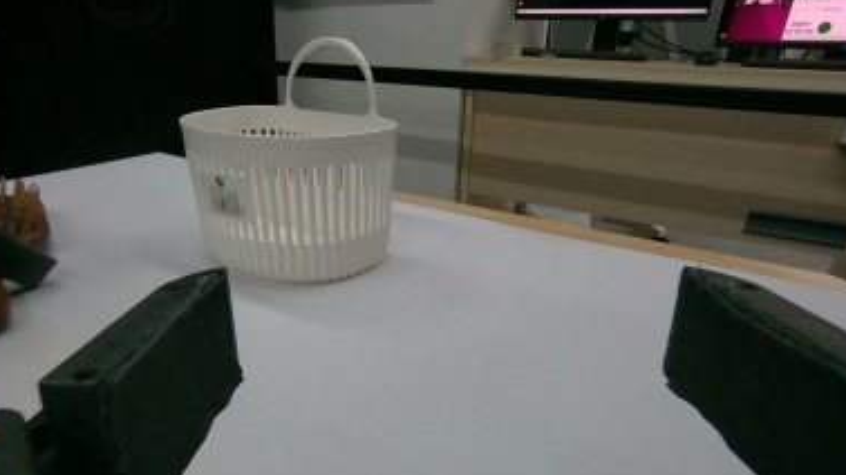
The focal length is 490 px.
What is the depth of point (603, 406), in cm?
22.6
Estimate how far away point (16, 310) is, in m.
0.29
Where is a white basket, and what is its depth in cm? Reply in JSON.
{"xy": [287, 191], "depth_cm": 30.1}
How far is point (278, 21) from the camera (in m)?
1.66
